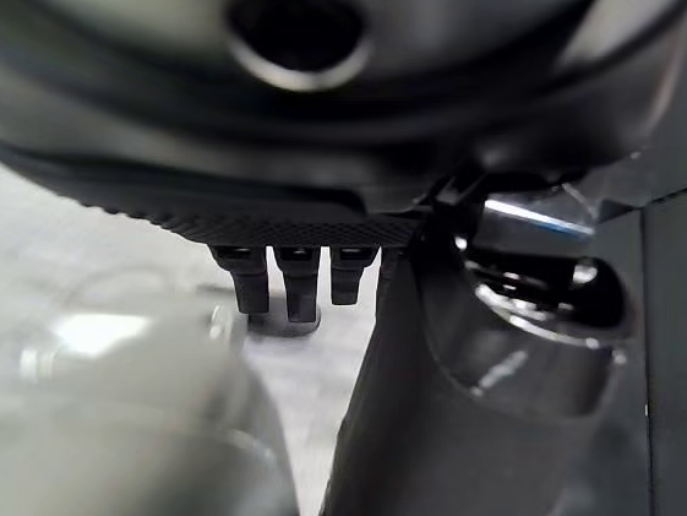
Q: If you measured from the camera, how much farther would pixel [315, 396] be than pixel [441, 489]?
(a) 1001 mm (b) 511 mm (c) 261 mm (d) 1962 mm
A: (b) 511 mm
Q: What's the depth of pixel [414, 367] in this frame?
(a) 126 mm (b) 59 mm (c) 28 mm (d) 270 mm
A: (b) 59 mm
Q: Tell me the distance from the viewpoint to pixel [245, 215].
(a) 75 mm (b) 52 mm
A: (a) 75 mm
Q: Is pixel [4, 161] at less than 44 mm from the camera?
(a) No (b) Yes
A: (a) No
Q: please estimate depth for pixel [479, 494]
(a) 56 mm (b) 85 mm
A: (a) 56 mm
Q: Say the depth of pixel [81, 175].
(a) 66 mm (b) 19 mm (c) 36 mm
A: (a) 66 mm
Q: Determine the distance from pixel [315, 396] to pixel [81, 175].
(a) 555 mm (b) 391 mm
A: (a) 555 mm
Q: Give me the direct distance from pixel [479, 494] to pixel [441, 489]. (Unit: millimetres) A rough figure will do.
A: 6 mm
